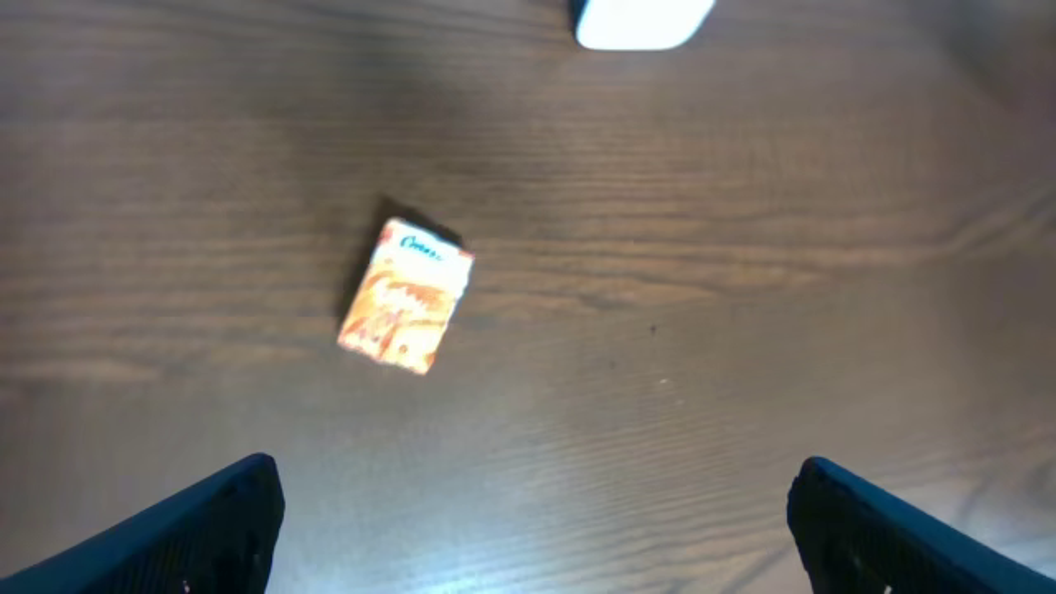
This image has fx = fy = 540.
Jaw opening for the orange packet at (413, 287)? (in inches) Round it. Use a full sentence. A gripper closing on the orange packet at (413, 287) needs an opening of about 2 inches.
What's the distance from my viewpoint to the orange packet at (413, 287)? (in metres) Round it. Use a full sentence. Along the camera's viewing axis, the orange packet at (413, 287) is 0.29 metres out.
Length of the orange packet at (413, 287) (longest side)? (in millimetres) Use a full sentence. The true length of the orange packet at (413, 287), not its pixel size, is 75 millimetres.
